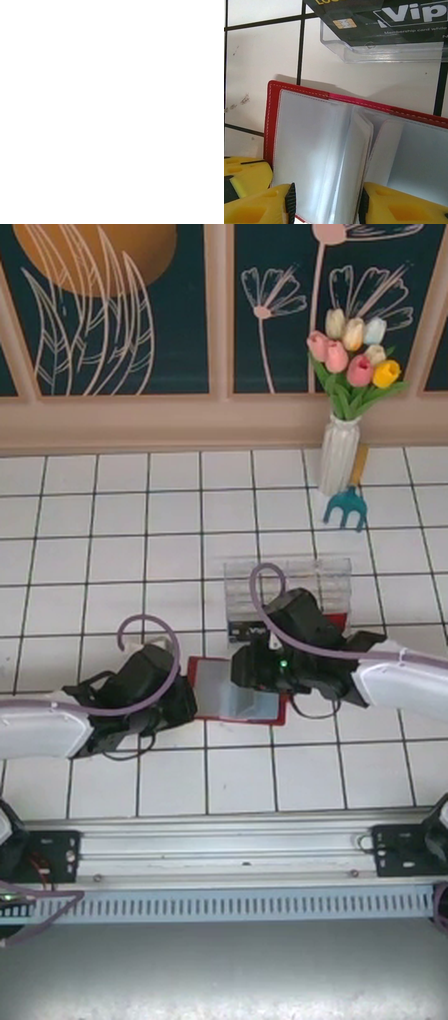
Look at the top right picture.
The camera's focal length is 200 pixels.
**Question:** How far apart are the fingertips and the card holder at pixel (312, 137)?
**Answer:** about 58 mm

**Question:** How far left or right, up or down, and forward or back must the fingertips move to reach the black VIP card at pixel (378, 14)?
**Answer:** right: 24 mm, up: 74 mm, forward: 36 mm

